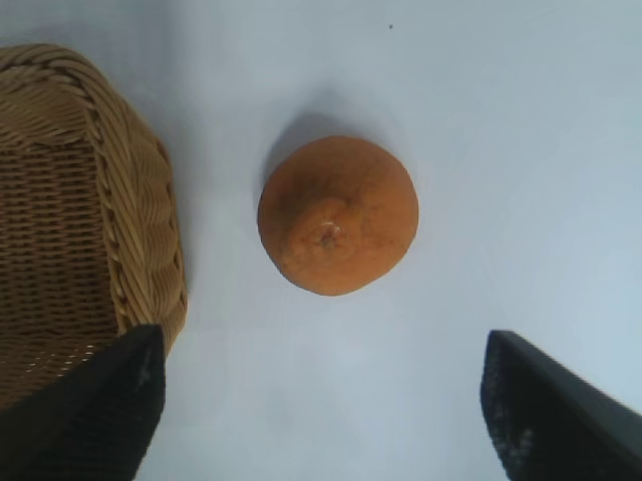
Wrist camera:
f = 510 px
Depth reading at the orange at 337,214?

226 millimetres

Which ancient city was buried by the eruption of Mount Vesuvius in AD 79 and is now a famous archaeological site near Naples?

Pompeii

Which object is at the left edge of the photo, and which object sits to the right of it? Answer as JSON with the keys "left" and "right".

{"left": "brown wicker basket", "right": "orange fruit"}

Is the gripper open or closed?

Open

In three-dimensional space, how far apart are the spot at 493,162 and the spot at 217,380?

210 millimetres

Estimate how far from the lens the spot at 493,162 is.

277 millimetres

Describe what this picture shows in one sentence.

A round orange fruit rests on a pale surface beside a brown woven basket, with dark gripper fingers visible in the bottom corners.

